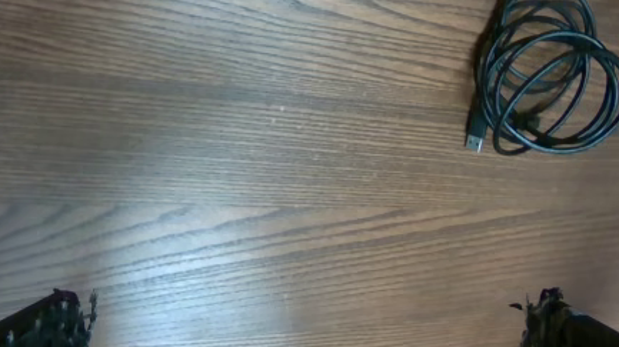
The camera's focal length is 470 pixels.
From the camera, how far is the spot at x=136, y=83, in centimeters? Approx. 30.0 centimeters
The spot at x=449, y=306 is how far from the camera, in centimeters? Approx. 46.1 centimeters
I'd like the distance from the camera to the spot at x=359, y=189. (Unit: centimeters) Approx. 38.0 centimeters
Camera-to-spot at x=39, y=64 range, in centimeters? Approx. 28.0 centimeters
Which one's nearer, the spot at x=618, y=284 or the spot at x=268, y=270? The spot at x=268, y=270
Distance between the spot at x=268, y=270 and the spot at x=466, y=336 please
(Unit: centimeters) Approx. 23.9 centimeters
